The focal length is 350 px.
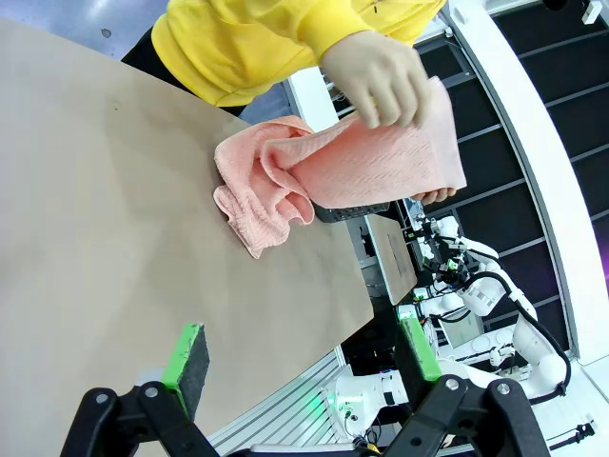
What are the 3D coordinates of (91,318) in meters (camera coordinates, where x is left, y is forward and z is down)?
(0.235, 0.325, 0.094)

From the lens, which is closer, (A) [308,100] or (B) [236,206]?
(B) [236,206]

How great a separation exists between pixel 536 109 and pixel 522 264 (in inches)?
78.34

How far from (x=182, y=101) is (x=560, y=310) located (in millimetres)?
4642

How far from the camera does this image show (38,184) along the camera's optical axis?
0.306 metres

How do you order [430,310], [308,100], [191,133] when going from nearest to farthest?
1. [191,133]
2. [308,100]
3. [430,310]

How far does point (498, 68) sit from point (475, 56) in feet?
1.191

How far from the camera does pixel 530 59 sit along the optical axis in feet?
11.414

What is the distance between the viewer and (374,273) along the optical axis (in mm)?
2058

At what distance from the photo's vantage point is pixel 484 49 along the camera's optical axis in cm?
377.1

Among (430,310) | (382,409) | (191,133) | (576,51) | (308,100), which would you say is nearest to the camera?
(191,133)

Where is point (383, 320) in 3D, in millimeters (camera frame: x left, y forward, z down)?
(-490, 2039, 530)

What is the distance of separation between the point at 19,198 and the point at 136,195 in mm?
178

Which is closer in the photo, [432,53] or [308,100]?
[308,100]

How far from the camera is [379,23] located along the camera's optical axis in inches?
25.77

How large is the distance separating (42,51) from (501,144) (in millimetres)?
4697

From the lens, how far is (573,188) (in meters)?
3.277

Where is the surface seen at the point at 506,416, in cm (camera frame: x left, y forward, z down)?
(-6.6, 8.8, 6.0)

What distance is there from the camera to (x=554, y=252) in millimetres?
3451

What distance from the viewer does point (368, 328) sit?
2098mm

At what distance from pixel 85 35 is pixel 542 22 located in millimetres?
5275

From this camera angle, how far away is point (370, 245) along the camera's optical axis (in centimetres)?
210.8

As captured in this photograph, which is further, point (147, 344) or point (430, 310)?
point (430, 310)
